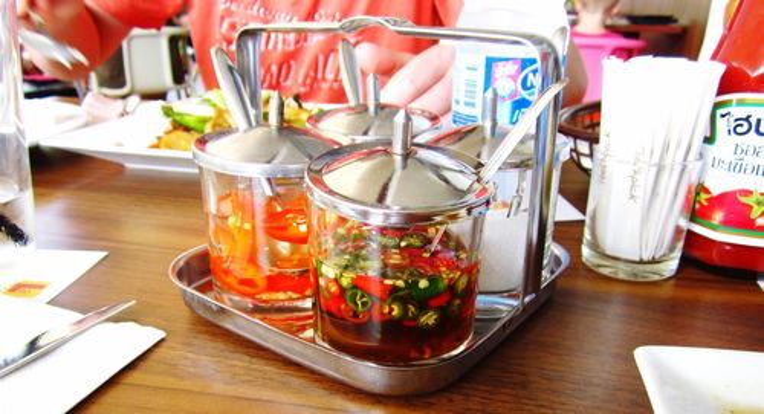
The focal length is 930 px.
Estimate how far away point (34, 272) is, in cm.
47.1
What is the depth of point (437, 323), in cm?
37.2
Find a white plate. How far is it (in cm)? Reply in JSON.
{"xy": [127, 142], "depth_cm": 69.5}
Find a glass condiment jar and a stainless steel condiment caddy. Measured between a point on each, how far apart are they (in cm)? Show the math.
Glass condiment jar: at (394, 246), depth: about 36.8 cm
Stainless steel condiment caddy: at (341, 364), depth: about 37.7 cm
Gap across the image: about 5.3 cm
Depth gap = 37.7 - 36.8 = 0.9 cm
Total distance = sqrt(gap across the image^2 + depth gap^2) = sqrt(5.3^2 + 0.9^2) = 5.4 cm
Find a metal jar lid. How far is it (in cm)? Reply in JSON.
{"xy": [398, 181], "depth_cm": 36.3}
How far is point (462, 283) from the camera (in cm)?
37.6
